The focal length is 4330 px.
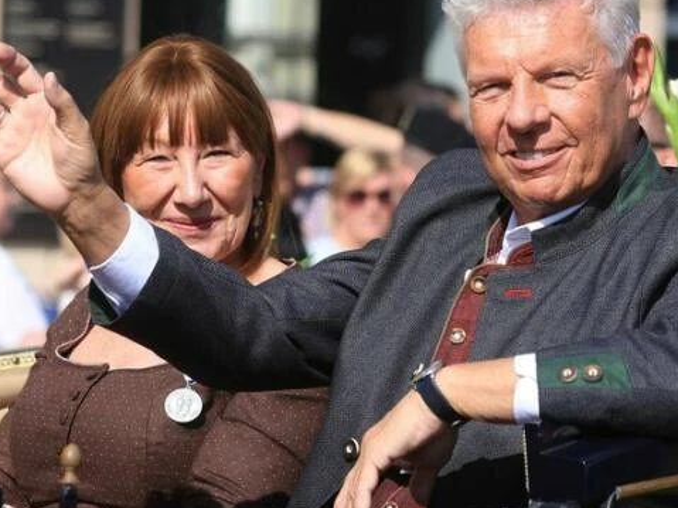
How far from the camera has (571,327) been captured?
18.9 feet

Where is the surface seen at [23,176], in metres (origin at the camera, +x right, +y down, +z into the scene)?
(-0.40, -0.10, 5.51)

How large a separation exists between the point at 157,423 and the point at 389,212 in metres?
7.20

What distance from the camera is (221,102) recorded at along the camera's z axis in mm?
7336

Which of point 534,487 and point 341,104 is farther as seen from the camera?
point 341,104

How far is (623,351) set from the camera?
207 inches

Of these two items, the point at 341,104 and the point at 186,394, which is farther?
the point at 341,104

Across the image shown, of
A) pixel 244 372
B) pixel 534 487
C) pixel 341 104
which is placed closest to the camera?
pixel 534 487

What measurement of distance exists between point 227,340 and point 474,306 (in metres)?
0.36

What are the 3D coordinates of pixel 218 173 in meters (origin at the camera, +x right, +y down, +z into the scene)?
(-0.20, -0.14, 7.33)

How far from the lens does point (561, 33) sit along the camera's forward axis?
574 cm

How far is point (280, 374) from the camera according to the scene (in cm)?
630

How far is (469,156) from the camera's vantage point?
21.8ft

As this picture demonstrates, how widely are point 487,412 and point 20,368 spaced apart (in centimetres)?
263

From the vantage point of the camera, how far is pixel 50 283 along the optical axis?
56.1ft

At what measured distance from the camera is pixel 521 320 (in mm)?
5861

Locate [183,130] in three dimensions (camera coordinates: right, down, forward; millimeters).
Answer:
(-264, -209, 7333)

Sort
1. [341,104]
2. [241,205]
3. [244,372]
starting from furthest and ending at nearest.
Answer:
[341,104] > [241,205] > [244,372]

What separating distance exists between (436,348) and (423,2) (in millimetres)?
15019

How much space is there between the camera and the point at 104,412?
6.89 meters

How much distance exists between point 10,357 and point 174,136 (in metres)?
0.69

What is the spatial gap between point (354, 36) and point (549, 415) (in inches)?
631

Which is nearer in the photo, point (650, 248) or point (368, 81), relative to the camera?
point (650, 248)
